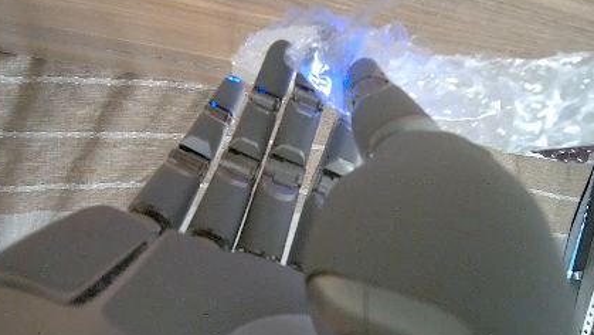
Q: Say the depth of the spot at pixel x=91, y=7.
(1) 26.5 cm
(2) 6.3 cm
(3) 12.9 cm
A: 1
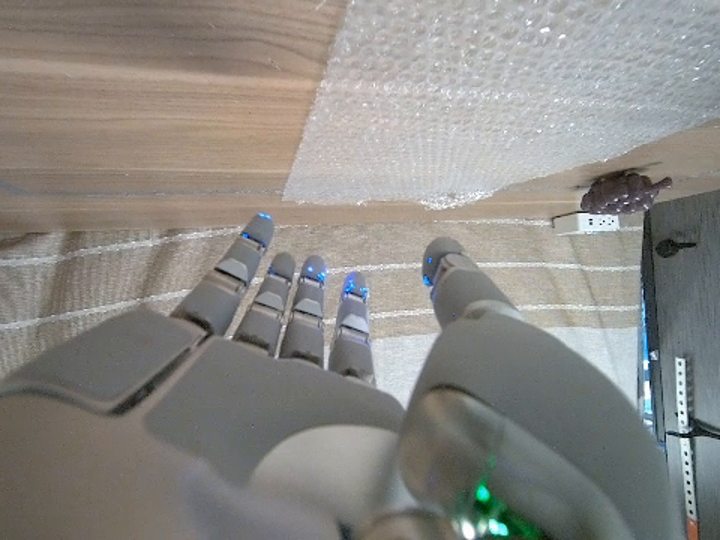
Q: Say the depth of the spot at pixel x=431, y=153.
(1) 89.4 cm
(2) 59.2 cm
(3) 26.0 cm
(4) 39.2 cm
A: 4
